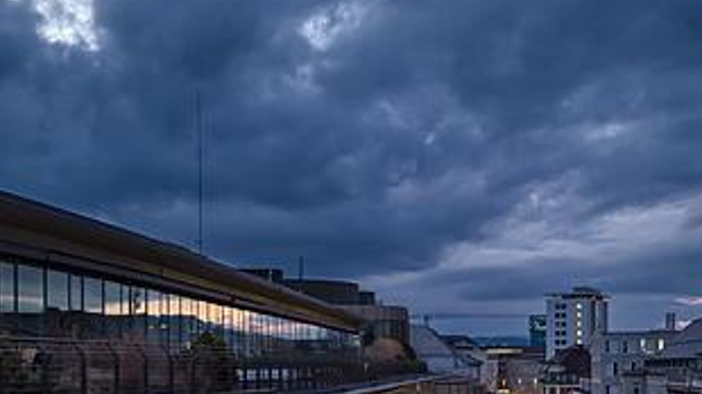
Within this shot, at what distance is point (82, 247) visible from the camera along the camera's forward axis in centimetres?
3367

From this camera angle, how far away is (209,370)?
1115 inches

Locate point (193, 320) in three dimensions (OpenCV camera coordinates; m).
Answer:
(-6.02, 4.80, 46.86)

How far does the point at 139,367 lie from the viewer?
2287 cm

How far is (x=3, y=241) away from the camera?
2895 centimetres

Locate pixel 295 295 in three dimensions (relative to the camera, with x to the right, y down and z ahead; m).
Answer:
(-3.03, 5.53, 67.18)

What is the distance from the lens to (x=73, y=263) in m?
33.5

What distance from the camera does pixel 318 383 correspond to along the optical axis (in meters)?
39.6

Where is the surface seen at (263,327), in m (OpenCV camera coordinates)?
(-4.49, 6.84, 63.03)

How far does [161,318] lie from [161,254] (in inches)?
197

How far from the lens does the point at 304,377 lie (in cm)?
3827

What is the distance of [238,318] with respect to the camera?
5596cm

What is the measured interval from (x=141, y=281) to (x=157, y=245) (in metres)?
2.59

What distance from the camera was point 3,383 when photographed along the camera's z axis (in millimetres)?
17911
